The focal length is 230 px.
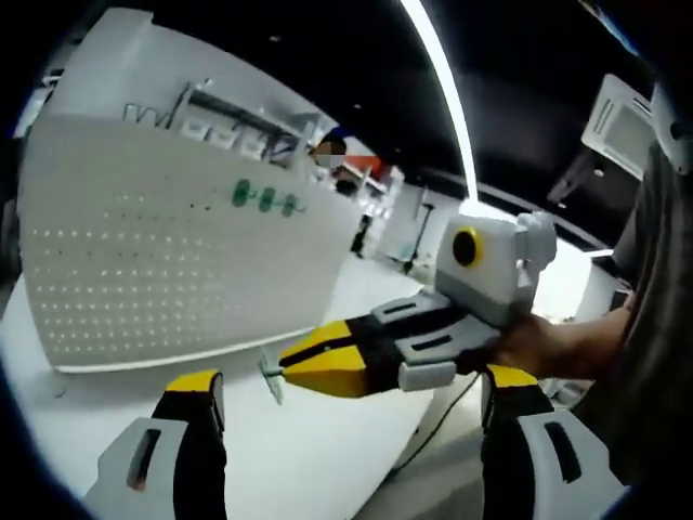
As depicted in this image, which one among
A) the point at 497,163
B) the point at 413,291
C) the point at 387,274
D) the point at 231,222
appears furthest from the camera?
the point at 497,163

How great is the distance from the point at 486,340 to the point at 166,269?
0.378 meters

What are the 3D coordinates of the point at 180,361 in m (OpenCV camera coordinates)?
(-0.314, 0.179, 0.314)

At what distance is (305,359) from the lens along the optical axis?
0.128m

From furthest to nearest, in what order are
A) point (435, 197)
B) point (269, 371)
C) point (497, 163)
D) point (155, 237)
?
1. point (435, 197)
2. point (497, 163)
3. point (155, 237)
4. point (269, 371)

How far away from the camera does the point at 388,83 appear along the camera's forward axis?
7.098 feet

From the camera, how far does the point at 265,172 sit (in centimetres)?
33.4

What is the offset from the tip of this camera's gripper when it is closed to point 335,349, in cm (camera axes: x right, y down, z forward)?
(-0.6, -0.2, 0.1)

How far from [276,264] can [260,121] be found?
8.256 feet

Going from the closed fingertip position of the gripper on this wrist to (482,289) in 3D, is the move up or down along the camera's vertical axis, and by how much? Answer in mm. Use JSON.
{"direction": "up", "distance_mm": 35}

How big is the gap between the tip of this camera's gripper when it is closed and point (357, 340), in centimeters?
1.2

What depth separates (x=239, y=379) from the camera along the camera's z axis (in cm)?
35.4

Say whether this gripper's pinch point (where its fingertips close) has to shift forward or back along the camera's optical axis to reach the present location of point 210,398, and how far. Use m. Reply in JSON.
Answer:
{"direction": "back", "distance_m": 0.054}

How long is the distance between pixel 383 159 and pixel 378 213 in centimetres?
124.1

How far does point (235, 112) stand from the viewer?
6.108ft

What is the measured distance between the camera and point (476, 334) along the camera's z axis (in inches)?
4.70

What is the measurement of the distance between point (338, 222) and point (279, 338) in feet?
1.040

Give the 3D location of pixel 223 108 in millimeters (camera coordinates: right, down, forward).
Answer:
(-1335, -1652, 1749)

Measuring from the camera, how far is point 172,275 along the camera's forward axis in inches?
10.62

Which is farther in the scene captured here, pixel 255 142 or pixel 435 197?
pixel 435 197

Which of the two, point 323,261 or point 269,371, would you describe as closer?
point 269,371

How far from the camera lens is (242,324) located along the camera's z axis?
41.9 centimetres

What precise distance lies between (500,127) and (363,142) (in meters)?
2.702

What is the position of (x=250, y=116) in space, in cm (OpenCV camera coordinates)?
(-108.1, -162.0, 196.2)

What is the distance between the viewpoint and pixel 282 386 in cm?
38.6

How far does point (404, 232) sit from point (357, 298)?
462.1cm

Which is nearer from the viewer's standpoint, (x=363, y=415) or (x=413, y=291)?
(x=363, y=415)
